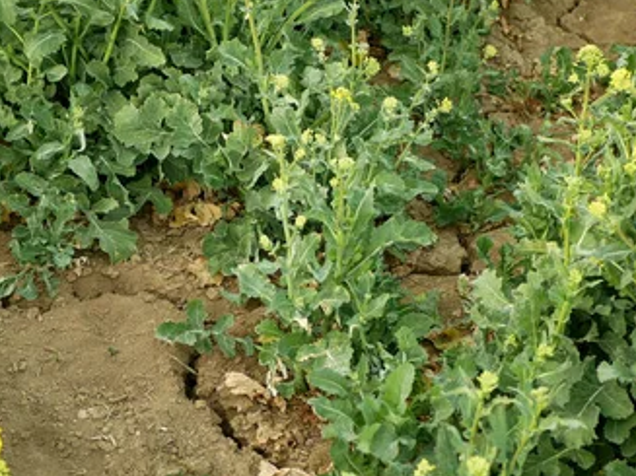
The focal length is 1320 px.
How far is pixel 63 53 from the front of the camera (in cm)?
478

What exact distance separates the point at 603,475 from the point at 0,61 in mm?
2500

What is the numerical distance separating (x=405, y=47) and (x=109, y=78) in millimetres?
1274

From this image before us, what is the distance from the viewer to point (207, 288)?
469 centimetres

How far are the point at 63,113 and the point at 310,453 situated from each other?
1508mm

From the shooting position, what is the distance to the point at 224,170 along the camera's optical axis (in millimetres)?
4745

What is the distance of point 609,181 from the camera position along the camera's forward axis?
398 cm

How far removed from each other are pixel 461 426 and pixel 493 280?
471mm

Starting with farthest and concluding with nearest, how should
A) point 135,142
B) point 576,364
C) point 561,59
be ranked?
point 561,59, point 135,142, point 576,364

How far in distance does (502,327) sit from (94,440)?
52.3 inches

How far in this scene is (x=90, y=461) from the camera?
410 centimetres

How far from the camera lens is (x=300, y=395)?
14.3ft

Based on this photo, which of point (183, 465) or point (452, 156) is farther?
point (452, 156)

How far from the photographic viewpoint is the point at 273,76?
4710 millimetres

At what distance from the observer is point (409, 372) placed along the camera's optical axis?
12.6ft

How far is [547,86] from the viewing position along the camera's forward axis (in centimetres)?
556

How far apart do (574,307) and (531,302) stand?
0.74 ft

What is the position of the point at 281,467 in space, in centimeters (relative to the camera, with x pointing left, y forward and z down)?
(12, 418, 73)

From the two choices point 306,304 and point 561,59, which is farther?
point 561,59

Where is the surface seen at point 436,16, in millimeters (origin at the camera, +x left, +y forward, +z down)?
(-480, 5375, -898)

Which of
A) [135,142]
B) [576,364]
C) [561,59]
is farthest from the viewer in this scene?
[561,59]

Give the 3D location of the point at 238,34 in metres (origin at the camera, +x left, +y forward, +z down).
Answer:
(0.30, 5.05, -0.78)
